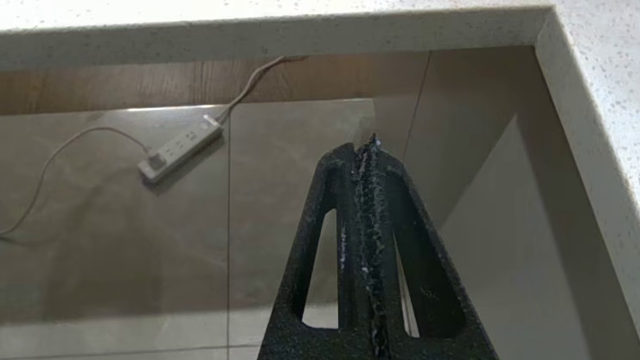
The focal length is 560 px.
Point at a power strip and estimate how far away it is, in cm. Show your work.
Pixel: (177, 151)
Endpoints: (143, 176), (216, 121)
Size in the image = √((216 - 143)² + (176 - 121)²) = 91 px
Real size ≈ 21.3 cm
Distance = focal length · real size / size in the image = 560 · 21.3 / 91 = 131.1 cm
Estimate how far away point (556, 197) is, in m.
0.424
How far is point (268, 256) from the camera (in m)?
1.187
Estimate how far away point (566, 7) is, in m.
0.367
